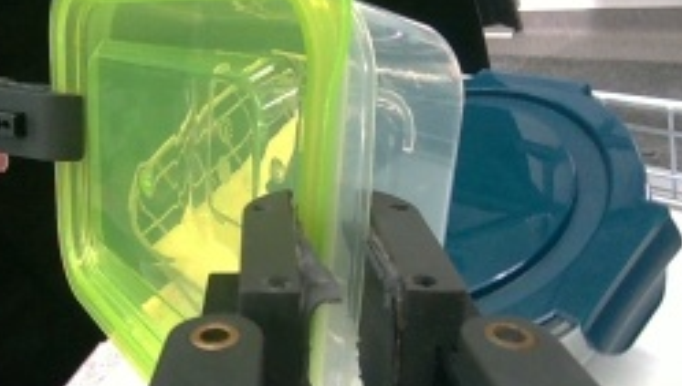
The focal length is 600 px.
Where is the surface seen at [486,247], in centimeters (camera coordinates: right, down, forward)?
(4.8, 1.9, 20.7)

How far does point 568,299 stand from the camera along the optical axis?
181 millimetres

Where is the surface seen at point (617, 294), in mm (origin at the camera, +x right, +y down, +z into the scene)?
(79, 29, 181)

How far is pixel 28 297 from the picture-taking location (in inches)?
47.79

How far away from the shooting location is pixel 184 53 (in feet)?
0.602

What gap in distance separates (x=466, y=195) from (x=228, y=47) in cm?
10.5

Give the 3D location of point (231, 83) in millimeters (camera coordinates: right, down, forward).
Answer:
(-33, -32, 174)

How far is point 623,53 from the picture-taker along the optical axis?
188.4 cm

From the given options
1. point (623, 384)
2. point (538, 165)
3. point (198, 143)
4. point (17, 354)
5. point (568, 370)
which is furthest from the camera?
point (17, 354)

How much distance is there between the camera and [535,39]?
6.885ft

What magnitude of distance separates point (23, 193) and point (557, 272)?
1.196 meters

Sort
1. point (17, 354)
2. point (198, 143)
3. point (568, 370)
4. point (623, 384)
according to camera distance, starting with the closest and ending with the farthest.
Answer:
point (568, 370) < point (198, 143) < point (623, 384) < point (17, 354)

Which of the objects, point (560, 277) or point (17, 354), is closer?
point (560, 277)

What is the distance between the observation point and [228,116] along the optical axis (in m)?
0.178

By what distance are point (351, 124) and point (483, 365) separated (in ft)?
0.146

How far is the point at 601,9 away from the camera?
197.6cm

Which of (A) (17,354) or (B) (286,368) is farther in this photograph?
(A) (17,354)

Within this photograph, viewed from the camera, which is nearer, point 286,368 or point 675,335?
point 286,368

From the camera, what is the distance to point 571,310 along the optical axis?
7.03 inches

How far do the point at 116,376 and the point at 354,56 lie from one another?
596mm

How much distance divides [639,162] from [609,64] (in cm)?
183.7

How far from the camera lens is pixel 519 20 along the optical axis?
85.84 inches

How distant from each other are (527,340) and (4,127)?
0.621 feet
